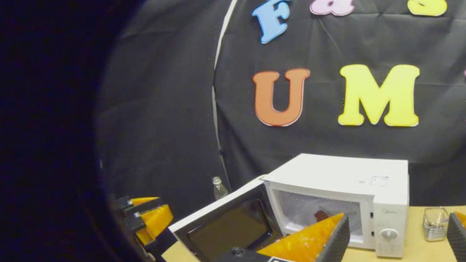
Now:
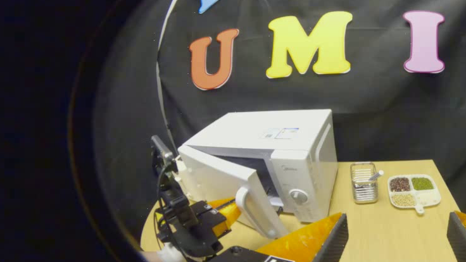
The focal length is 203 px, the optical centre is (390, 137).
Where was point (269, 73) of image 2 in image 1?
[341, 120]
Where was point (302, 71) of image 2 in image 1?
[373, 121]
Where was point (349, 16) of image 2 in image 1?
[416, 71]
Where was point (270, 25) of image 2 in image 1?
[342, 71]
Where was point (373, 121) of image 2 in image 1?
[437, 169]
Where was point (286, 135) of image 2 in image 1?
[379, 182]
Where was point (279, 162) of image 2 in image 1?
[380, 206]
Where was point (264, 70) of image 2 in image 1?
[336, 116]
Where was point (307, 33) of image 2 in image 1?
[378, 84]
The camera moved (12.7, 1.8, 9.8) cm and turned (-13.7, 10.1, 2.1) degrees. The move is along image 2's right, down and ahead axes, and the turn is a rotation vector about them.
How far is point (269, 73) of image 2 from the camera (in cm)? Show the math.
Same point in image 1: (341, 120)
Lens distortion: too large to triangulate
Depth ≈ 70.2 cm
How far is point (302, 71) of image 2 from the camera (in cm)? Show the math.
Same point in image 1: (373, 121)
Lens distortion: too large to triangulate
Depth ≈ 72.9 cm
